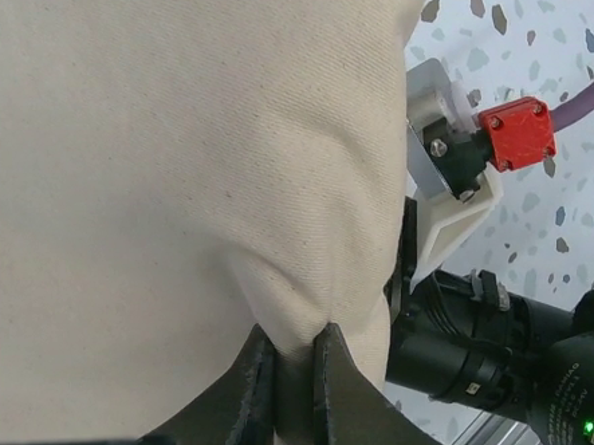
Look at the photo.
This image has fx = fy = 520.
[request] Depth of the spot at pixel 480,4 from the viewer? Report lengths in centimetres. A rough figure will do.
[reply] 34 centimetres
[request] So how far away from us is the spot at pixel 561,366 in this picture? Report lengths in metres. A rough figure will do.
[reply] 0.20 metres
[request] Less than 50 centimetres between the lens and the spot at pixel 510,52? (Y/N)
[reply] Y
